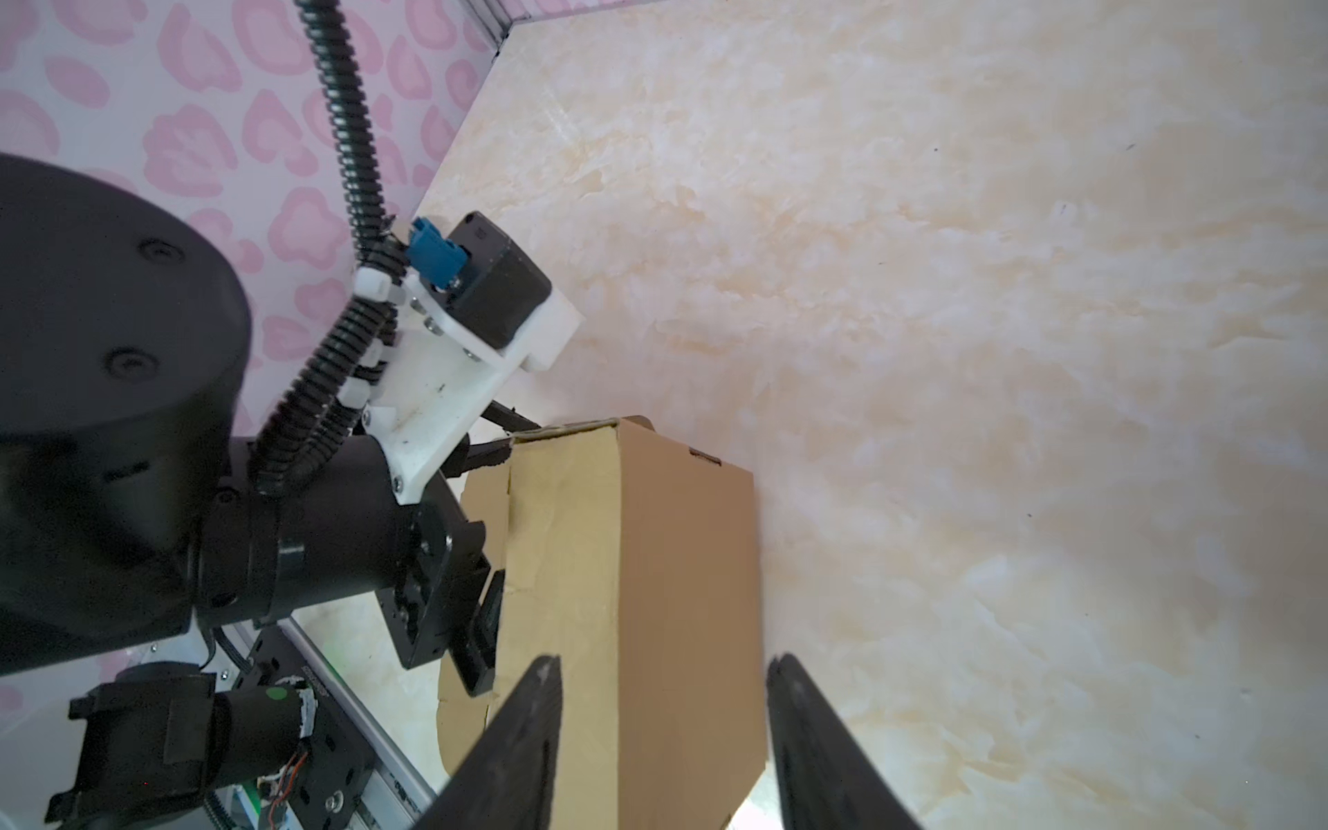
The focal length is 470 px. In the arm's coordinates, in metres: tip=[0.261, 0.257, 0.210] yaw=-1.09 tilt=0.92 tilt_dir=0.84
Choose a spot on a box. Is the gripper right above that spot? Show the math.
Box: pixel (620, 517)
Going straight down, the gripper lands at: (807, 634)
Gap right in the picture ≈ -0.036 m
Gap up in the picture ≈ 0.041 m
Picture right, in the arm's axes = (cos(yaw), sin(yaw)) = (cos(-1.09), sin(-1.09)) = (0.462, -0.887)
Picture up, in the arm's axes = (-sin(yaw), cos(yaw)) = (0.887, 0.462)
Move = gap right × picture right + gap up × picture up = -0.036 × (0.462, -0.887) + 0.041 × (0.887, 0.462) = (0.020, 0.051) m
Target = tip + move = (0.261, 0.257) + (0.020, 0.051) = (0.281, 0.308) m
Length of the move = √(0.020² + 0.051²) = 0.055 m
Lined up (within 0.02 m)? 0.055 ≥ 0.02, so no
